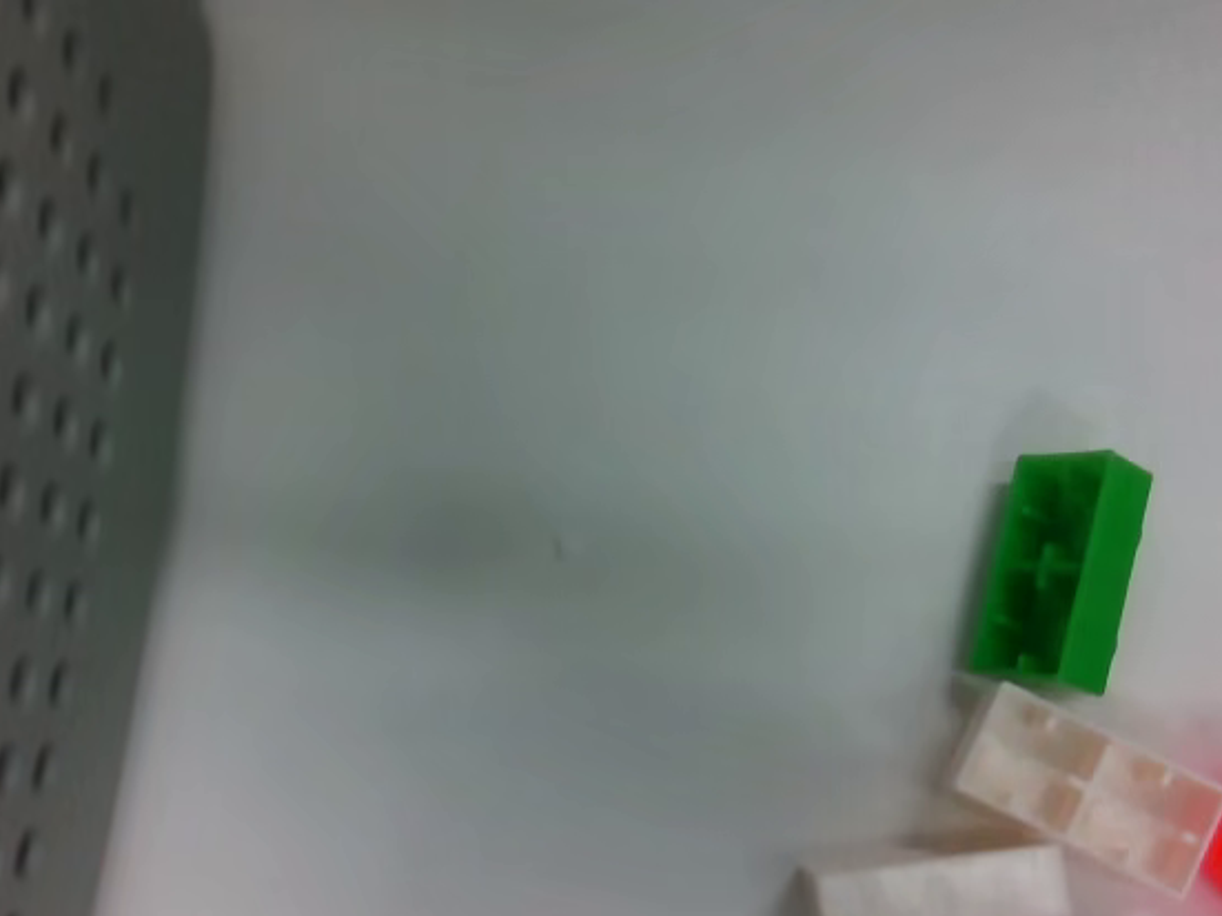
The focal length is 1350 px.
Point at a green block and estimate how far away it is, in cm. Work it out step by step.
Pixel: (1058, 568)
Edge pixels: (1028, 684), (1079, 452)
Size in pixels = sqrt((1079 - 1028)^2 + (684 - 452)^2) = 238 px
Real size: about 3.2 cm
Depth = focal length * real size / size in pixels = 1350 * 3.2 / 238 = 18.2 cm
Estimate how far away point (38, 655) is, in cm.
16.0
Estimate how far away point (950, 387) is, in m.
0.197
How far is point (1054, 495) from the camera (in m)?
0.186
